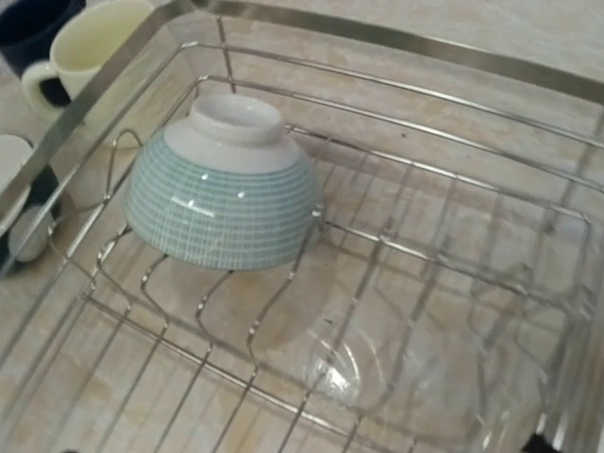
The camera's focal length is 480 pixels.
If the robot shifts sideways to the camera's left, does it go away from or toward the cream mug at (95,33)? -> Toward
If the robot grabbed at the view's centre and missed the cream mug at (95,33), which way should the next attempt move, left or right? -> Left
